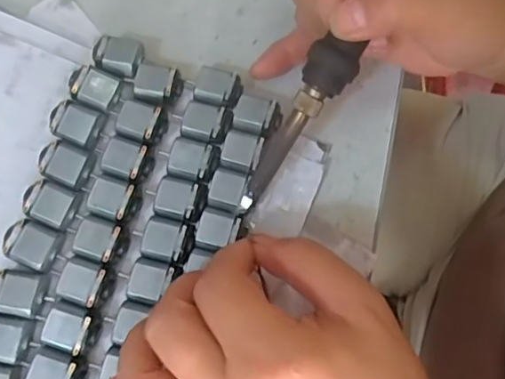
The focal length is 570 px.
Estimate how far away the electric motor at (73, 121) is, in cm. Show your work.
Opposite edges: (51, 114), (99, 134)
True size ≈ 2.5 cm
Apparent size = √((99 - 51)² + (134 - 114)²) = 52 px
Distance = focal length · true size / apparent size = 570 · 2.5 / 52 = 27.4 cm
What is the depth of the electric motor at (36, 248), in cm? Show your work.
Opposite edges: (4, 234), (56, 256)
True size ≈ 2.6 cm
Apparent size = √((56 - 4)² + (256 - 234)²) = 56 px
Distance = focal length · true size / apparent size = 570 · 2.6 / 56 = 26.5 cm
